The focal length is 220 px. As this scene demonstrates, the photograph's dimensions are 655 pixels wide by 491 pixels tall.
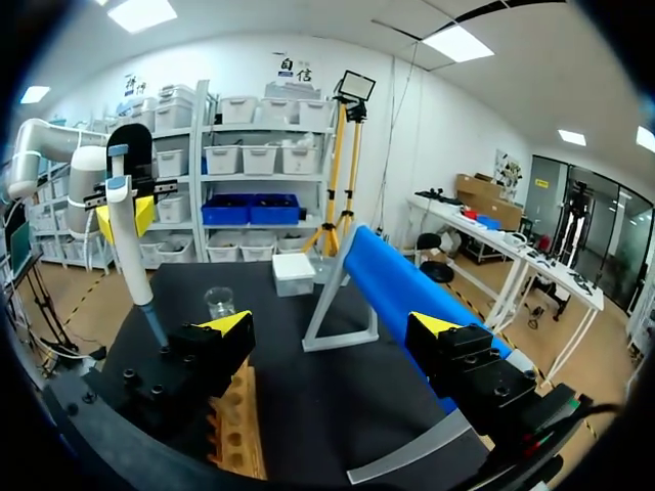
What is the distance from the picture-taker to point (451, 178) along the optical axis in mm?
2821

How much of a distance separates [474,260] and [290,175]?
111.15 inches

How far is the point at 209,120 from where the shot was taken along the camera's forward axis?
60.71 inches

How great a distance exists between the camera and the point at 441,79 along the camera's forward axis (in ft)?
7.176

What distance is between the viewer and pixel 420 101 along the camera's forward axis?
226.5 cm

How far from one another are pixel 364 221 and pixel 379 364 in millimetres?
2360

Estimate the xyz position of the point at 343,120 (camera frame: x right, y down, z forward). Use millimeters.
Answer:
(89, -941, 1528)

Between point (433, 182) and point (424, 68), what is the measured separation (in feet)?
5.571

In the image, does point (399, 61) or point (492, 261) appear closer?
point (399, 61)

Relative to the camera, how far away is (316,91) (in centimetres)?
192.4

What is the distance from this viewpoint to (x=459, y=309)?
14.3cm

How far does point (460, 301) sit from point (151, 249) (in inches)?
120.07

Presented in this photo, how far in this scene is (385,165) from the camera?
8.082 feet

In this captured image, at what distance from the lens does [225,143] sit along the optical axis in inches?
71.75

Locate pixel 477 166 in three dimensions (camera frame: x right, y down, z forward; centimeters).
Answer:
(245.0, -122.7, 289.1)

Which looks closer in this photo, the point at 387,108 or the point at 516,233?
the point at 516,233

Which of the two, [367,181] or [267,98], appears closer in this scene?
[267,98]
